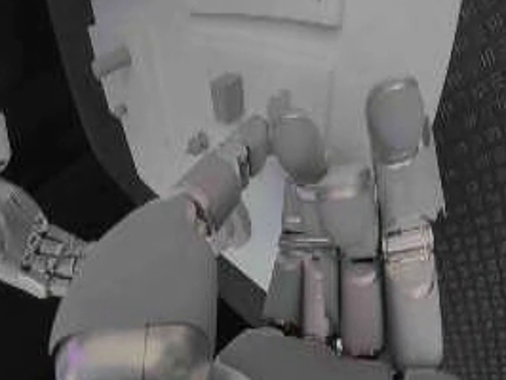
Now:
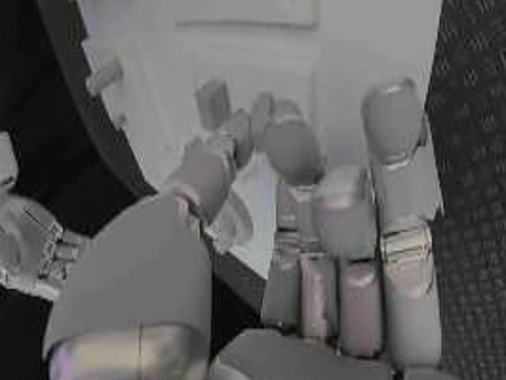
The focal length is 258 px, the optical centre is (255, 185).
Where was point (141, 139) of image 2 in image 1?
[140, 132]
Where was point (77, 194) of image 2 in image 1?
[64, 186]
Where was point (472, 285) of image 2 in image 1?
[470, 293]
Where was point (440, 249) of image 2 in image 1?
[440, 255]
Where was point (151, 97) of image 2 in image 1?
[157, 88]
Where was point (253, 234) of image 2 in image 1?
[251, 235]
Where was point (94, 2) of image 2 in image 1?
out of view
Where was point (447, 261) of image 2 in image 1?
[447, 268]
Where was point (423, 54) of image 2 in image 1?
[437, 64]
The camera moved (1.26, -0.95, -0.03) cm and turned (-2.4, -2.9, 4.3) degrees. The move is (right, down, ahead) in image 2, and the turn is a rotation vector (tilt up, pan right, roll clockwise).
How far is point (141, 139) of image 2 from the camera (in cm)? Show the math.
Match in image 1: (140, 132)
Lens distortion: too large to triangulate
Estimated depth ~ 32.6 cm
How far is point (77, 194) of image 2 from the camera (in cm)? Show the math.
Match in image 1: (64, 186)
Lens distortion: too large to triangulate
Estimated depth ~ 105.3 cm
